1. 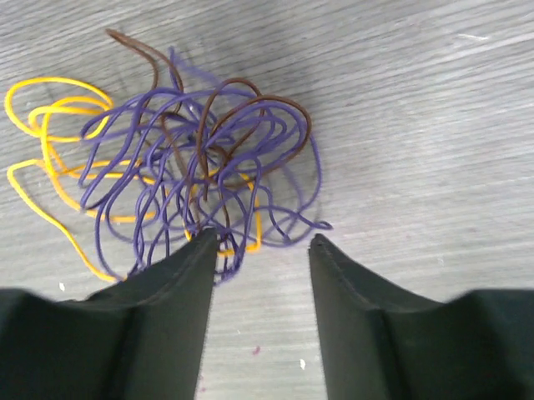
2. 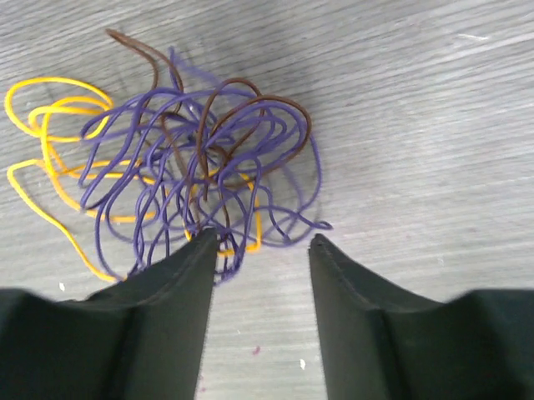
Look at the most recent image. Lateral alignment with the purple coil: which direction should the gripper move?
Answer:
left
